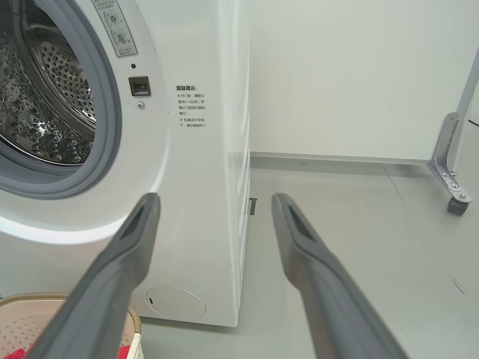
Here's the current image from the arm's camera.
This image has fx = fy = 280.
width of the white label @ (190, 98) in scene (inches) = 1.3
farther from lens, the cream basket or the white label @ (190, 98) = cream basket
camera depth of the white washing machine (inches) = 29.6
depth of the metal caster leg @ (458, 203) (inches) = 29.0
